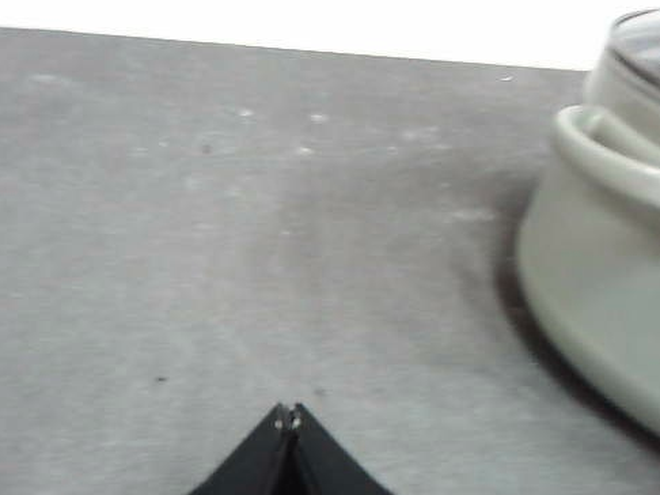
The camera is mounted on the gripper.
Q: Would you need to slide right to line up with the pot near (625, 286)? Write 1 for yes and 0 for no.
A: 1
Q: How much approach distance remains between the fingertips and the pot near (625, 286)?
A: Roughly 11.4 cm.
